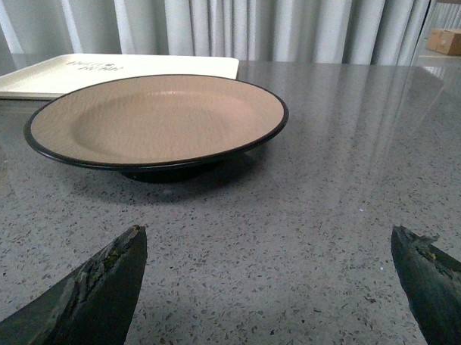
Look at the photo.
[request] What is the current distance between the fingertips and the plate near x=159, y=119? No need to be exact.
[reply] 249 millimeters
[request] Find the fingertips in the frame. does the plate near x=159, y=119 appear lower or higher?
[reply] higher
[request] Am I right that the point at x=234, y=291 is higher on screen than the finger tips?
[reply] no
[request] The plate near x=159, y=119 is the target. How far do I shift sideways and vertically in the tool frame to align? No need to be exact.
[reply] left by 92 millimeters and down by 47 millimeters
